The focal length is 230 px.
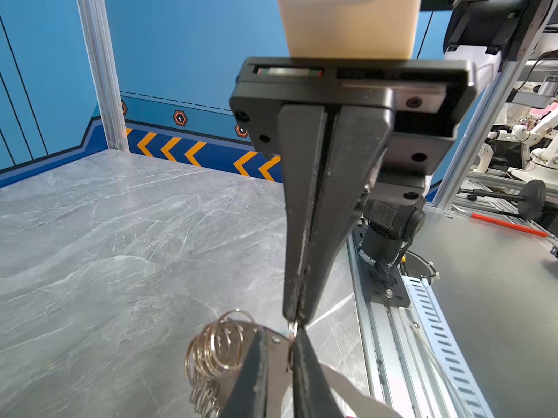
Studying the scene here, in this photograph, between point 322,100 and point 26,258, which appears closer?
point 322,100

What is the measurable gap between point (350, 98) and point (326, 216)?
0.149 feet

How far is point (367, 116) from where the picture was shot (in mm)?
90

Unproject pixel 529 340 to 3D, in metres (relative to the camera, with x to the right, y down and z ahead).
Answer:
(0.370, 0.182, 0.344)

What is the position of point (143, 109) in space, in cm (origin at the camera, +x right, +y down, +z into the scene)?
(-41.7, -28.7, 72.1)

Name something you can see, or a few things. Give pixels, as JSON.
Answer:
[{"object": "key ring", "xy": [217, 349]}]

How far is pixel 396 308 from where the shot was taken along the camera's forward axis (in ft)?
1.18

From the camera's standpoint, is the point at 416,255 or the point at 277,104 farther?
the point at 416,255

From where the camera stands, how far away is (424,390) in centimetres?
26.9

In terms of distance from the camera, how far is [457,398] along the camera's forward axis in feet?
0.87

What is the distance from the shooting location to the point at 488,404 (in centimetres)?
26.6

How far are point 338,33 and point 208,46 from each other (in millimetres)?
663

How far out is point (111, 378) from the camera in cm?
24.0

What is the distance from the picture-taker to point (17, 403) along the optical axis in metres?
0.21

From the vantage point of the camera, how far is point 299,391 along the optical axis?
67mm

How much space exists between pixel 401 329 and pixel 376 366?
7.6 cm

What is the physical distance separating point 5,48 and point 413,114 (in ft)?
2.50

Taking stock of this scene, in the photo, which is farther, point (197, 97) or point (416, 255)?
point (197, 97)
